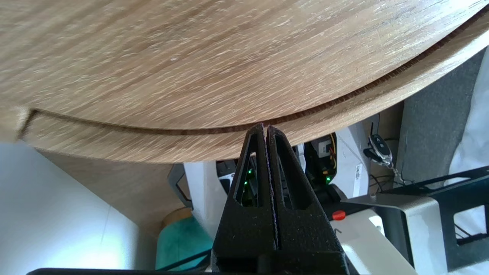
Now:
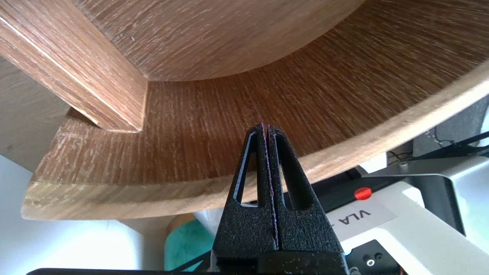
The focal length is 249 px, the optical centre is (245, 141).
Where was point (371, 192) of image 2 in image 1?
[345, 215]
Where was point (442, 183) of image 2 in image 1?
[399, 215]
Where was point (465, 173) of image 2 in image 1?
[416, 209]
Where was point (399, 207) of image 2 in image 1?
[363, 230]
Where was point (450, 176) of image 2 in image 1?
[405, 210]
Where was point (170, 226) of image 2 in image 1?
[165, 221]
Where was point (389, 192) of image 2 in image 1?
[358, 216]
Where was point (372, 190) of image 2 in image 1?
[346, 213]
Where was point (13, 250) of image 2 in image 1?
[28, 228]
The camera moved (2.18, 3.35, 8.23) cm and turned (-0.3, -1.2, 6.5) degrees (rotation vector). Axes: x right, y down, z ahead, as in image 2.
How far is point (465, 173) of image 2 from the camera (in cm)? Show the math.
In image 1: (416, 209)
Lens distortion: small
With the camera's turn undone = (416, 209) rotated by (0.3, 1.2, -6.5) degrees = (430, 188)
Shift in x = 430 - 465 = -35 px
Pixels from centre = 430 - 245 = 185 px
Depth = (focal length * move right - pixels from centre * move ahead) / shift = (249 * 2.18 - 185 * 8.23) / (-35) = (542.82 - 1522.55) / (-35) = -979.73 / (-35) = 28.0 cm
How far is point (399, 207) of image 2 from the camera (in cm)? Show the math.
In image 1: (363, 230)
Lens distortion: small
With the camera's turn undone = (363, 230) rotated by (0.3, 1.2, -6.5) degrees = (379, 215)
Shift in x = 379 - 399 = -20 px
Pixels from centre = 379 - 245 = 134 px
Depth = (focal length * move right - pixels from centre * move ahead) / shift = (249 * 2.18 - 134 * 8.23) / (-20) = (542.82 - 1102.82) / (-20) = -560 / (-20) = 28.0 cm
